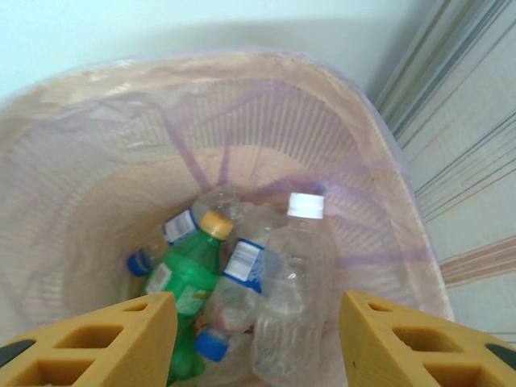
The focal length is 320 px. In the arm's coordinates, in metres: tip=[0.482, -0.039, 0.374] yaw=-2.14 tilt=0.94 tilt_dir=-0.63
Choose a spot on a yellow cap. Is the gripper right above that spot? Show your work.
Yellow cap: at (215, 225)
Spot straight below the gripper: (240, 338)
Error right in the image ≈ -0.028 m
Error up in the image ≈ 0.096 m
Image right, in the arm's axes = (cos(yaw), sin(yaw)) = (cos(-2.14), sin(-2.14)) = (-0.539, -0.842)
Image up, in the arm's axes = (-sin(yaw), cos(yaw)) = (0.842, -0.539)
Move = error right * image right + error up * image up = -0.028 * (-0.539, -0.842) + 0.096 * (0.842, -0.539) = (0.096, -0.028) m
Target = tip + move = (0.482, -0.039) + (0.096, -0.028) = (0.578, -0.067) m
Distance to move = sqrt(0.096^2 + (-0.028)^2) = 0.100 m
Lined up (within 0.02 m)? 0.100 >= 0.02, so no
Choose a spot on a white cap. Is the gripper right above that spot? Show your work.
White cap: at (307, 205)
Spot straight below the gripper: (240, 338)
Error right in the image ≈ 0.052 m
Error up in the image ≈ 0.100 m
Image right, in the arm's axes = (cos(yaw), sin(yaw)) = (cos(-2.14), sin(-2.14)) = (-0.539, -0.842)
Image up, in the arm's axes = (-sin(yaw), cos(yaw)) = (0.842, -0.539)
Move = error right * image right + error up * image up = 0.052 * (-0.539, -0.842) + 0.100 * (0.842, -0.539) = (0.056, -0.098) m
Target = tip + move = (0.482, -0.039) + (0.056, -0.098) = (0.538, -0.137) m
Distance to move = sqrt(0.056^2 + (-0.098)^2) = 0.113 m
Lined up (within 0.02 m)? 0.113 >= 0.02, so no
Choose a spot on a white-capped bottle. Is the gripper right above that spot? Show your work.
White-capped bottle: at (298, 257)
Spot straight below the gripper: (240, 338)
Error right in the image ≈ 0.049 m
Error up in the image ≈ 0.063 m
Image right, in the arm's axes = (cos(yaw), sin(yaw)) = (cos(-2.14), sin(-2.14)) = (-0.539, -0.842)
Image up, in the arm's axes = (-sin(yaw), cos(yaw)) = (0.842, -0.539)
Move = error right * image right + error up * image up = 0.049 * (-0.539, -0.842) + 0.063 * (0.842, -0.539) = (0.027, -0.075) m
Target = tip + move = (0.482, -0.039) + (0.027, -0.075) = (0.509, -0.114) m
Distance to move = sqrt(0.027^2 + (-0.075)^2) = 0.080 m
Lined up (within 0.02 m)? 0.080 >= 0.02, so no
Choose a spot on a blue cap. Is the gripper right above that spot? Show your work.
Blue cap: at (210, 347)
Spot straight below the gripper: (240, 338)
Error right in the image ≈ -0.028 m
Error up in the image ≈ -0.008 m
Image right, in the arm's axes = (cos(yaw), sin(yaw)) = (cos(-2.14), sin(-2.14)) = (-0.539, -0.842)
Image up, in the arm's axes = (-sin(yaw), cos(yaw)) = (0.842, -0.539)
Move = error right * image right + error up * image up = -0.028 * (-0.539, -0.842) + (-0.008) * (0.842, -0.539) = (0.008, 0.028) m
Target = tip + move = (0.482, -0.039) + (0.008, 0.028) = (0.490, -0.011) m
Distance to move = sqrt(0.008^2 + 0.028^2) = 0.029 m
Lined up (within 0.02 m)? 0.029 >= 0.02, so no
